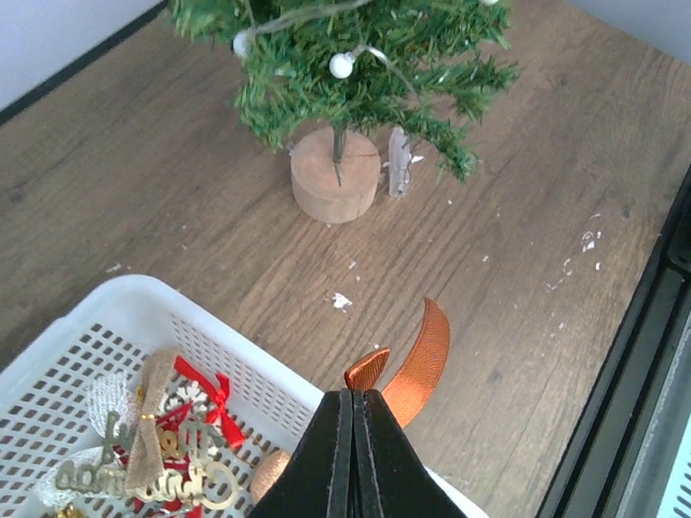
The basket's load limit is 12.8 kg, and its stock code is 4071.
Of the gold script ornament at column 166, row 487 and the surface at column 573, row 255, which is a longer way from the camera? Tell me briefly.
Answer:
The surface at column 573, row 255 is deeper.
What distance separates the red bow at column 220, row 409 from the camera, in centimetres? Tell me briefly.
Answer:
Depth: 37.4 cm.
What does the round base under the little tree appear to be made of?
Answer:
It appears to be made of wood.
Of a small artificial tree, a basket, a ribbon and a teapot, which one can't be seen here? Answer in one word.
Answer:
Teapot
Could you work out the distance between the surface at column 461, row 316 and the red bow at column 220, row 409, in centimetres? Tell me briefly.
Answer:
Estimated: 25.3 cm.
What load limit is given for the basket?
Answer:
12.8 kg
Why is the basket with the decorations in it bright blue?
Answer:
It isn't blue; it's white.
